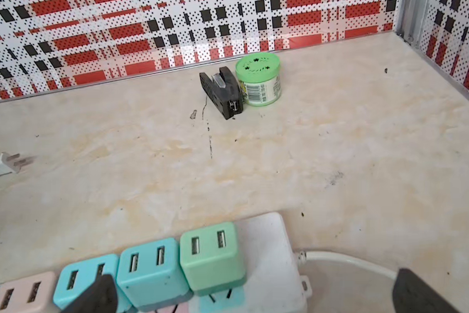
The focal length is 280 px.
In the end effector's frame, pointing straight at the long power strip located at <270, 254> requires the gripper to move down.
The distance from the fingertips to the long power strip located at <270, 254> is 14 cm.
